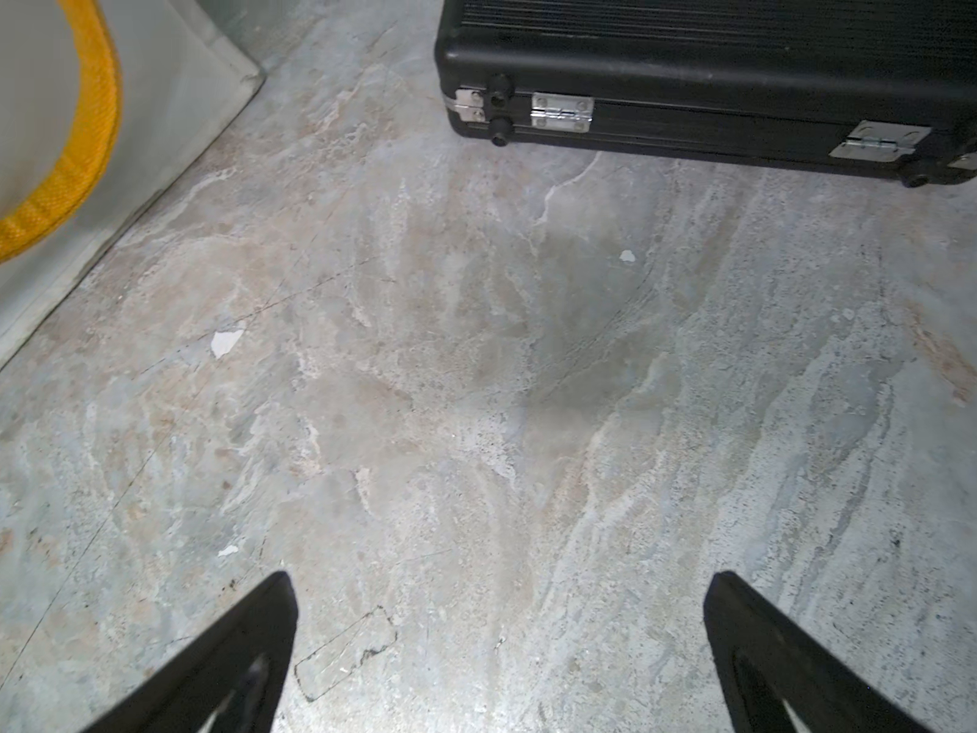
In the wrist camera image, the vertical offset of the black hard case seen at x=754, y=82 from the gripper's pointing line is 11.2 cm up.
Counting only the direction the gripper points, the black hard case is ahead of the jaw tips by 16.9 cm.
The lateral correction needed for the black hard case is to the right.
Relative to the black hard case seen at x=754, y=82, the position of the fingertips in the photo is lower.
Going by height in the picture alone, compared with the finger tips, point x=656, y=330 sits higher.
